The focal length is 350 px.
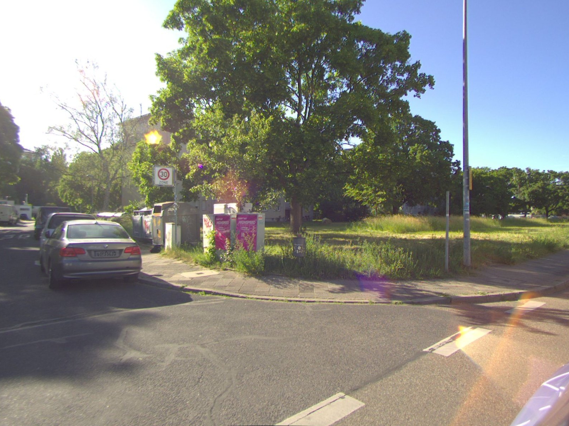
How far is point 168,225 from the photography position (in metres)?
12.6

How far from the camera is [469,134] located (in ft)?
31.0

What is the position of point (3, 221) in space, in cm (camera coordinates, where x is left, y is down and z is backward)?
(3548, 101, -4325)

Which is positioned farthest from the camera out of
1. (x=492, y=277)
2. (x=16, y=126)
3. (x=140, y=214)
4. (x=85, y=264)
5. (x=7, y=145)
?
(x=16, y=126)

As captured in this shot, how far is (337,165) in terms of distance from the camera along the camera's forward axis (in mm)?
20455

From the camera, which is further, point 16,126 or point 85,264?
point 16,126

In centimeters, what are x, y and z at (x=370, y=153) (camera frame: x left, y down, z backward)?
(-427, -289, -1783)

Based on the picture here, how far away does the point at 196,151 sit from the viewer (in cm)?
867

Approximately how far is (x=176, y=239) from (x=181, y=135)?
566 centimetres

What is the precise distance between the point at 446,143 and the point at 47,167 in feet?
155

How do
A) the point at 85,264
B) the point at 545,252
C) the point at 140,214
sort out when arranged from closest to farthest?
the point at 85,264 → the point at 545,252 → the point at 140,214

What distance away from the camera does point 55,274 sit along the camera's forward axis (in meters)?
6.90

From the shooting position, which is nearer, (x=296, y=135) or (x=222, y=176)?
(x=222, y=176)

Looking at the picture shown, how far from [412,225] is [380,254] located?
15726mm

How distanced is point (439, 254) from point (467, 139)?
9.84 feet

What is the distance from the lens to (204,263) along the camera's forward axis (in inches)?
383

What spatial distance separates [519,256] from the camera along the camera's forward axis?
432 inches

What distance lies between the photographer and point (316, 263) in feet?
28.5

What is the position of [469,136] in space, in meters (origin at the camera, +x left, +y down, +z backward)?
(-4.84, -1.93, -9.44)

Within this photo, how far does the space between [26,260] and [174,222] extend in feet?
15.4

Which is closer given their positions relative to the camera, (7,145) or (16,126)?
(7,145)

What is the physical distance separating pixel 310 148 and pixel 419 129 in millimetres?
44698

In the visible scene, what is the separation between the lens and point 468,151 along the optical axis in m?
9.40
